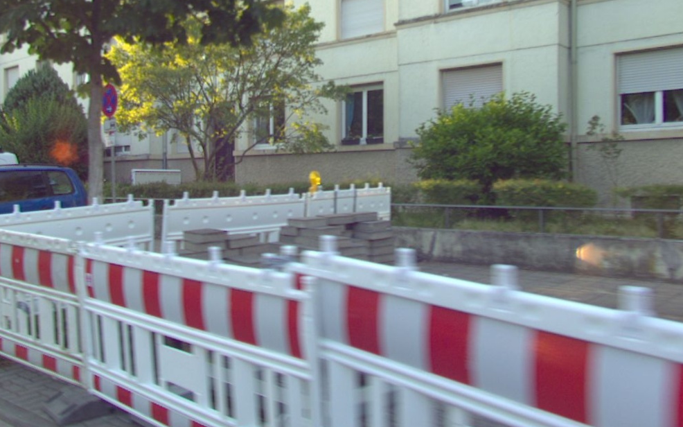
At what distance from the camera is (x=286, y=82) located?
62.8 feet

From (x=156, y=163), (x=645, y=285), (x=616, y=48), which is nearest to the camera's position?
(x=645, y=285)

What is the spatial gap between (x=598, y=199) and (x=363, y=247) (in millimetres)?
3986

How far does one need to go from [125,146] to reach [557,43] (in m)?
16.7

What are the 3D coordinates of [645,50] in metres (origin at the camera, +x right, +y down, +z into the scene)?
(6.34, -3.36, 15.36)

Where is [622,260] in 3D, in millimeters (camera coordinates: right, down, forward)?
(3338, 537, 8864)

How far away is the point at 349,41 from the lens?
1967 centimetres

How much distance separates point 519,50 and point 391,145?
4.34m

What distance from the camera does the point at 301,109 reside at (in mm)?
20904

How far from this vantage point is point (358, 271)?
6706mm

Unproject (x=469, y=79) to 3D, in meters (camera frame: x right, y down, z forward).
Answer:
(3.04, -3.14, 16.96)

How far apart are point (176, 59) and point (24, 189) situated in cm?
511

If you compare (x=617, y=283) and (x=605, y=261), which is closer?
(x=617, y=283)

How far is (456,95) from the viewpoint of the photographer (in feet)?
56.2

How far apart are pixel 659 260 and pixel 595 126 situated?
477 centimetres

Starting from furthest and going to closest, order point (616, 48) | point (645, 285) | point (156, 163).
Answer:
point (156, 163)
point (616, 48)
point (645, 285)

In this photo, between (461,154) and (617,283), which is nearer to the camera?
(617,283)

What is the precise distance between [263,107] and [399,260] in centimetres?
1330

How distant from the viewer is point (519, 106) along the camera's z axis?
45.7ft

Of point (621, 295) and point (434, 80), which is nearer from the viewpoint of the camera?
point (621, 295)

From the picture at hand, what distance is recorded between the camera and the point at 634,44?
15.3m

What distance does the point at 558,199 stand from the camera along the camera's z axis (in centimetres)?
955

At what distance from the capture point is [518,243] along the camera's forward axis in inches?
380
